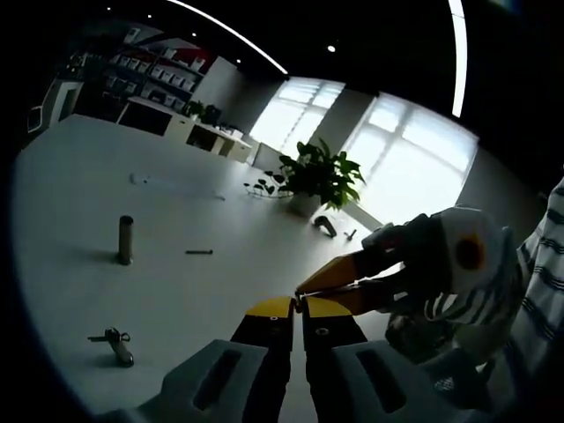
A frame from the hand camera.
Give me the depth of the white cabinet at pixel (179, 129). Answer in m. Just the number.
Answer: 2.102
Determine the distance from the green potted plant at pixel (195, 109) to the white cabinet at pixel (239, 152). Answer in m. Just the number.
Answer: 1.125
